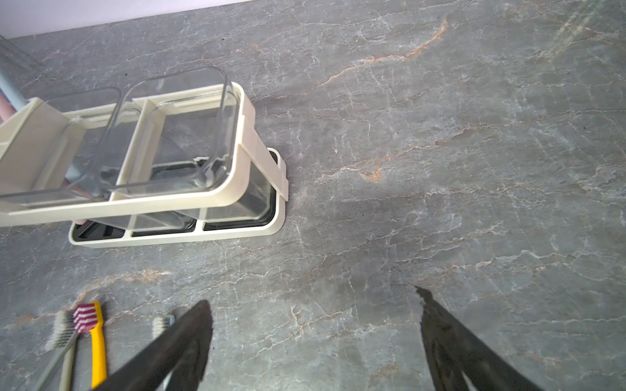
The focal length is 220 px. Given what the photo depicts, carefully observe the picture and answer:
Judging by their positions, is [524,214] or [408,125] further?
[408,125]

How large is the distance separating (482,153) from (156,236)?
32.0 centimetres

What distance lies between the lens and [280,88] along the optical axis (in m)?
0.282

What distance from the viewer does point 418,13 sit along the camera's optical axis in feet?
0.958

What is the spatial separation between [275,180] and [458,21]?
29.8cm

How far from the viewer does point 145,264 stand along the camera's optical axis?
0.222 meters

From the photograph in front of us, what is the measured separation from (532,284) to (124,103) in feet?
1.072

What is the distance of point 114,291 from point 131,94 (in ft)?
0.593

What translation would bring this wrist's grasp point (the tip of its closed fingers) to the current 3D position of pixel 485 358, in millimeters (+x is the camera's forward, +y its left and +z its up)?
(-29, -51, 3)

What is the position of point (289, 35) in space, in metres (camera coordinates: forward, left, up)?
(0.319, 0.037, 0.210)

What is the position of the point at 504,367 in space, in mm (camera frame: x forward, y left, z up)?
(63, -54, -47)

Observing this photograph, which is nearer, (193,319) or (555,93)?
(193,319)

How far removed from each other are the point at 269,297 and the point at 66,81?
0.496 m

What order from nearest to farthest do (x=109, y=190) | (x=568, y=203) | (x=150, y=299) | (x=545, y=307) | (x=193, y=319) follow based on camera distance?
1. (x=193, y=319)
2. (x=109, y=190)
3. (x=545, y=307)
4. (x=568, y=203)
5. (x=150, y=299)

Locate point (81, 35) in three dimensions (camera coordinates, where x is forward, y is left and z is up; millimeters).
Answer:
(422, 450, 279)

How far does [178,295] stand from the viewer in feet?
0.673

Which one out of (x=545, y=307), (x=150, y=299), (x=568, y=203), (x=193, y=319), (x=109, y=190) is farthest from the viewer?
(x=150, y=299)

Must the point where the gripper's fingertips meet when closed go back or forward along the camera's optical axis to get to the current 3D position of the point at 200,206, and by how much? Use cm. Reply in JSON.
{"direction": "forward", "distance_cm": 3.8}

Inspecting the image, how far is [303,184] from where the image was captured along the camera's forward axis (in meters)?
0.226

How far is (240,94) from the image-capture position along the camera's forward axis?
0.486ft

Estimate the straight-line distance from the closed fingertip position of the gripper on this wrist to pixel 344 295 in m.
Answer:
0.096

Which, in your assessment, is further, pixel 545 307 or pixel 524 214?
pixel 524 214

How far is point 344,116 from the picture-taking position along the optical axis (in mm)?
250

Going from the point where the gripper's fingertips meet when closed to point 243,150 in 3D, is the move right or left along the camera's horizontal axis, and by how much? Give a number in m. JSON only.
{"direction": "left", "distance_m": 0.045}

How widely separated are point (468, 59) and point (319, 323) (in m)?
0.304

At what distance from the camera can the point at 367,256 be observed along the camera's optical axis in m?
0.191

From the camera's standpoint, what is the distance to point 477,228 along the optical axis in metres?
0.185
